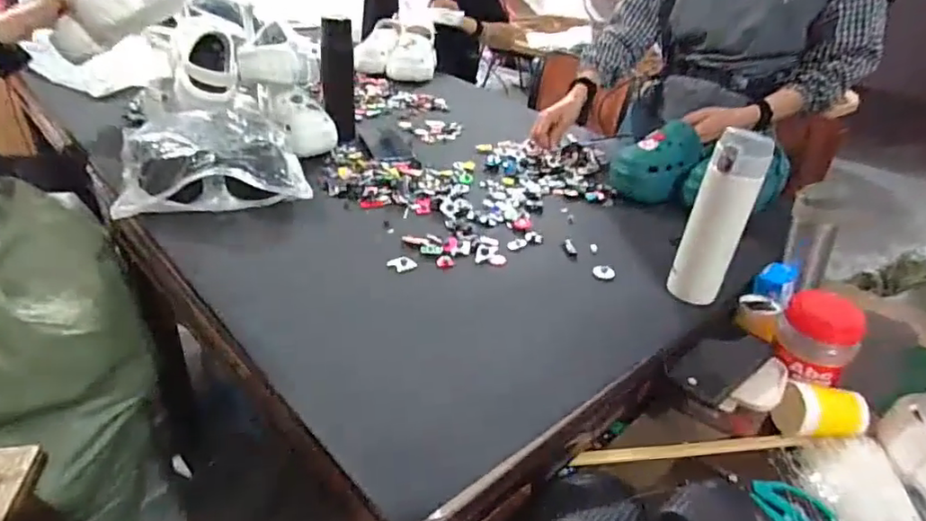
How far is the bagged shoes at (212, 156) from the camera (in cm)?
87.9
